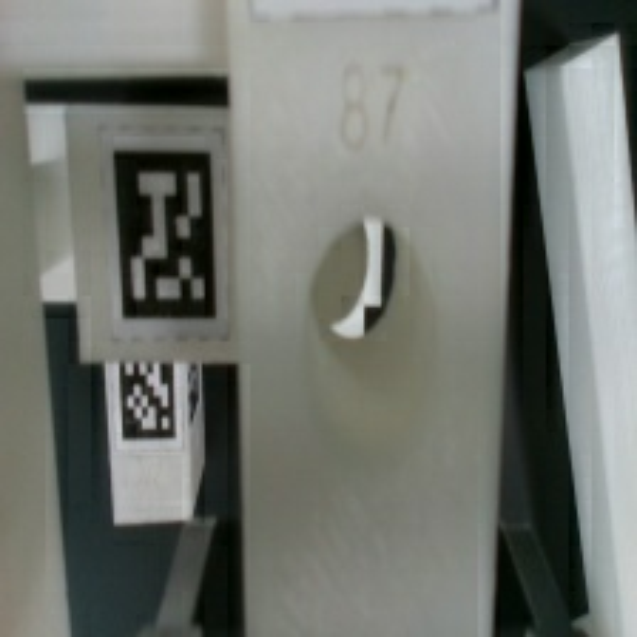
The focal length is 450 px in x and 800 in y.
**Along the viewing direction, how far away is pixel (x=83, y=521)? Use millimeters.**
Its depth is about 213 mm.

**Pixel (x=160, y=453) — depth? Use millimeters.**
Pixel (x=160, y=453) sits about 177 mm away.

**Need depth of pixel (x=83, y=209) from the camera. Use millimeters.**
It's about 95 mm away.

**What's the range from the camera to pixel (x=564, y=234)? Use millimeters.**
177 mm from the camera.

**Quick one: depth of pixel (x=152, y=393)? Use millimeters.**
174 mm from the camera.

